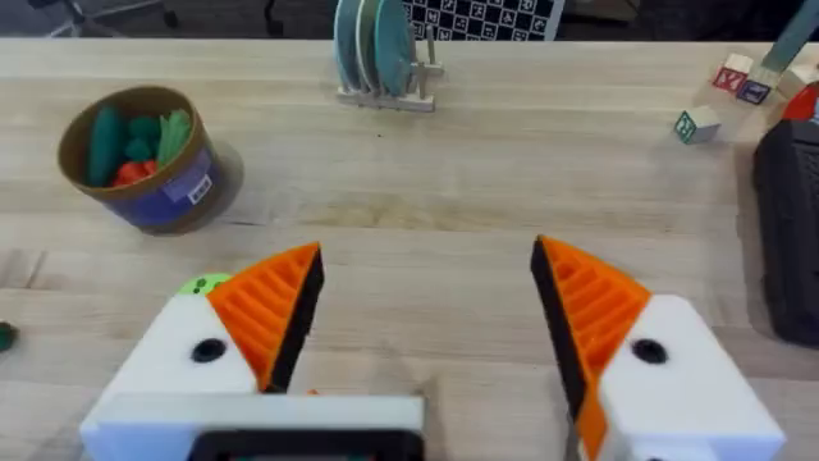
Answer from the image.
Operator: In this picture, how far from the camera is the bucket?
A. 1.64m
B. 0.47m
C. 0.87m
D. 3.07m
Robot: B. 0.47m
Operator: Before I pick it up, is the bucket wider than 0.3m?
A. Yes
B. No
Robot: B. No
